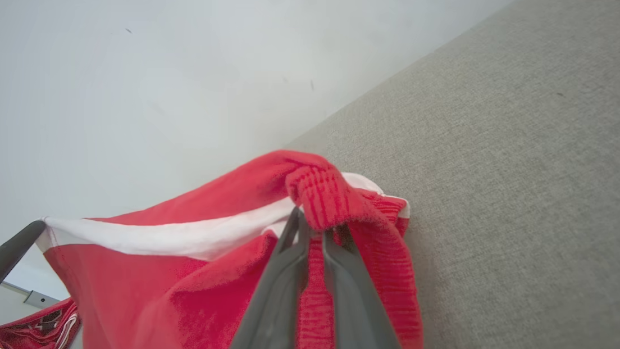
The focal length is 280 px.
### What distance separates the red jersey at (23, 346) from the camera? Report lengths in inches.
about 14.3 in

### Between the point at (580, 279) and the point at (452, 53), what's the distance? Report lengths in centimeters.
about 21.9 cm

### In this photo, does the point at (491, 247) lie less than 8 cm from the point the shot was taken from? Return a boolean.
false

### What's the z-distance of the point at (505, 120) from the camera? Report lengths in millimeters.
about 160 mm

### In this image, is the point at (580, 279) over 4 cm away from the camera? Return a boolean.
true

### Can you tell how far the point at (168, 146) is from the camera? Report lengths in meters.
about 0.571 m

